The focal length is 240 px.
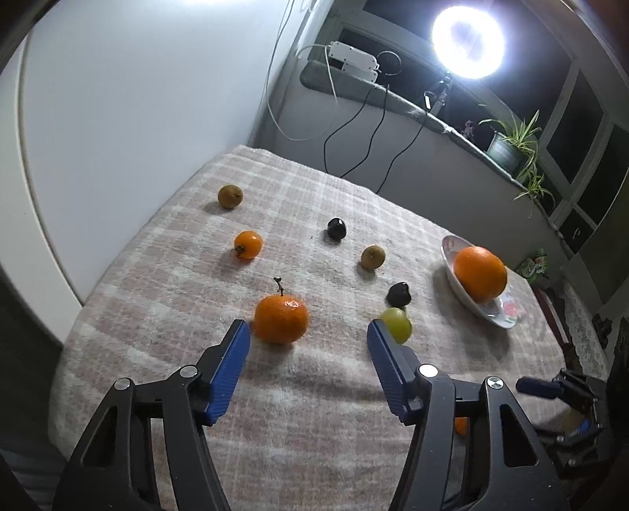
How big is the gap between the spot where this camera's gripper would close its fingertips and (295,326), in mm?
26

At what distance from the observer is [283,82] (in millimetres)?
501

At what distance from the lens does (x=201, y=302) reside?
0.165 metres

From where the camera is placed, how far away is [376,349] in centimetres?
10.1

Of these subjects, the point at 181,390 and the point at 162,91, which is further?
the point at 162,91

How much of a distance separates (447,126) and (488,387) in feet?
2.332

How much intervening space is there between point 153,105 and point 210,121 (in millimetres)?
145

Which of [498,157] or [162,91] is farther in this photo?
[498,157]

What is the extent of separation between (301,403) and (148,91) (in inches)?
10.37

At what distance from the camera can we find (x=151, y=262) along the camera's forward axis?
0.556 ft

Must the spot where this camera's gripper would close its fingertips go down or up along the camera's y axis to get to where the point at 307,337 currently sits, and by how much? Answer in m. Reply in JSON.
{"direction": "down", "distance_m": 0.022}

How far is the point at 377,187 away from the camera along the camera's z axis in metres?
0.679

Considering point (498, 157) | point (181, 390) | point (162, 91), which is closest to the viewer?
point (181, 390)

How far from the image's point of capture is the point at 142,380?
4.31 inches

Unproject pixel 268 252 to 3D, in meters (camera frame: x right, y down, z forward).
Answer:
(-0.039, -0.008, 0.226)

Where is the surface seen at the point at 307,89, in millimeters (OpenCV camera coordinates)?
(-7, -443, 509)

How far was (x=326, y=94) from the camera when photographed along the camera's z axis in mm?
511

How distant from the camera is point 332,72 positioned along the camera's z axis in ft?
1.556

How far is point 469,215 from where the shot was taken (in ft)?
2.295

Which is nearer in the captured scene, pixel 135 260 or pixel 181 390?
pixel 181 390

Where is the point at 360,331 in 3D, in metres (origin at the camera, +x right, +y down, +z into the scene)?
(0.043, 0.060, 0.198)

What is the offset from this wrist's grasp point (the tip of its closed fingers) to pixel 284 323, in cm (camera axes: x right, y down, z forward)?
(-1.6, 0.5, 2.0)

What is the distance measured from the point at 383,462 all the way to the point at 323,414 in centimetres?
6.1

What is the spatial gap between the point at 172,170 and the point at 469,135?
151.1 cm

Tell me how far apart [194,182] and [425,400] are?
12.10 inches

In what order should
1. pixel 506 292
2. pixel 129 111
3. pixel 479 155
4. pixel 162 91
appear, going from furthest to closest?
pixel 479 155
pixel 506 292
pixel 162 91
pixel 129 111

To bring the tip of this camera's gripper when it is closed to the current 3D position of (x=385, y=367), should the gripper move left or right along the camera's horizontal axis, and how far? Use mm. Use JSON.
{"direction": "right", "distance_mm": 30}
